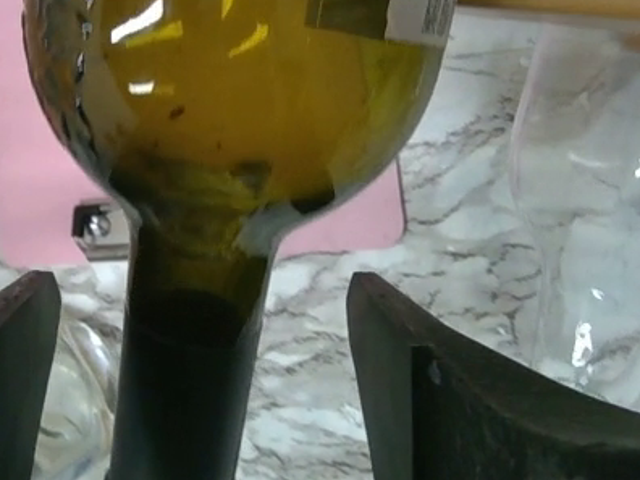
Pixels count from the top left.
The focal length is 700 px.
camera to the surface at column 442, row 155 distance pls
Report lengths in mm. around 267 mm
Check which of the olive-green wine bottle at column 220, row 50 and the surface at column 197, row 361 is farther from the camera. the surface at column 197, row 361
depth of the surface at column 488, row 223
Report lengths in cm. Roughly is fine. around 27 cm
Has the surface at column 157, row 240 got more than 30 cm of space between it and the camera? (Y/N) N
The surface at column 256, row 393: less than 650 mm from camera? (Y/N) Y
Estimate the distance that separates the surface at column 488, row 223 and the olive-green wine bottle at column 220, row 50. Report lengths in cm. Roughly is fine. around 19 cm
